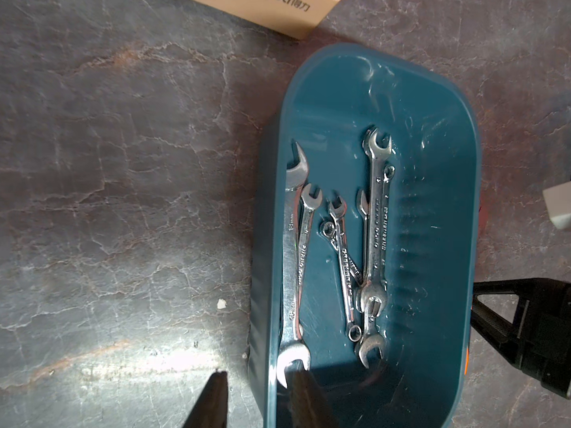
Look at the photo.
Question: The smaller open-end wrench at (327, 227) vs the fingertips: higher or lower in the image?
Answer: higher

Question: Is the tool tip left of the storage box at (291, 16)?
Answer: yep

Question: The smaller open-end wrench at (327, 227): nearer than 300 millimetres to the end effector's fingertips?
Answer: yep

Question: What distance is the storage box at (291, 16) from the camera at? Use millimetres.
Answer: about 178 millimetres

